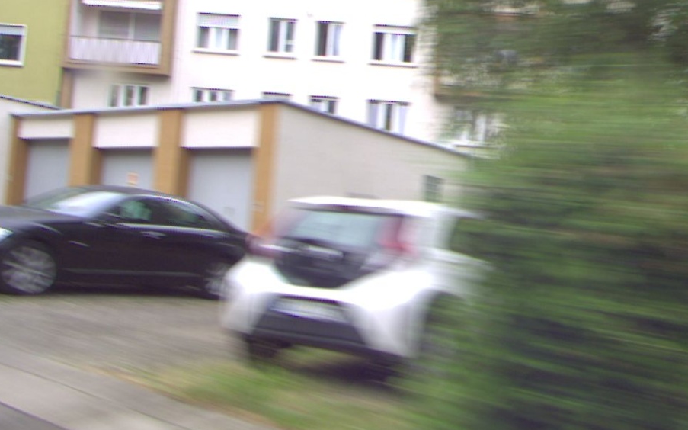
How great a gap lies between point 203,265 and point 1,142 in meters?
12.4

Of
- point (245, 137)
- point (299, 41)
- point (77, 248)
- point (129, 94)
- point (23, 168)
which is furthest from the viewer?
point (129, 94)

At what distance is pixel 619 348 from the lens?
9.97 feet

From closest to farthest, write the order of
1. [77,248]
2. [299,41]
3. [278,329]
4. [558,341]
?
1. [558,341]
2. [278,329]
3. [77,248]
4. [299,41]

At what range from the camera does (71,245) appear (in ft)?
33.4

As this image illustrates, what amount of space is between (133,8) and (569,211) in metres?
28.1

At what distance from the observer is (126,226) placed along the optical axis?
10707mm

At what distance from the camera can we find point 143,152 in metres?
19.2

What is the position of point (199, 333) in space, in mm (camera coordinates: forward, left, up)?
(8584, 1537, -1248)

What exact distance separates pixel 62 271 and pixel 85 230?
1.85 feet

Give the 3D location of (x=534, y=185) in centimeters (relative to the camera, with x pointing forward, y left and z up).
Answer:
(339, -88, 13)

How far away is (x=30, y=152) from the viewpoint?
72.7 ft

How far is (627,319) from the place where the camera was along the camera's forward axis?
9.87ft

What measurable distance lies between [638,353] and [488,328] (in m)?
0.73

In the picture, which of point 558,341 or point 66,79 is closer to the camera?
point 558,341

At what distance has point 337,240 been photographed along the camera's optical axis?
19.5 feet

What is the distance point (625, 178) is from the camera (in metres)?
3.18

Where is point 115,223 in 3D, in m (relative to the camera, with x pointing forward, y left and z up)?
(10.56, 2.94, -0.11)

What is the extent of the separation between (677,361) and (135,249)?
29.3 ft

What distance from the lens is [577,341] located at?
326cm

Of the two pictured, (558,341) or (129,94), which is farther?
(129,94)

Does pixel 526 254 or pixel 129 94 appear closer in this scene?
pixel 526 254

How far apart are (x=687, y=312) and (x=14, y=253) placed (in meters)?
8.46
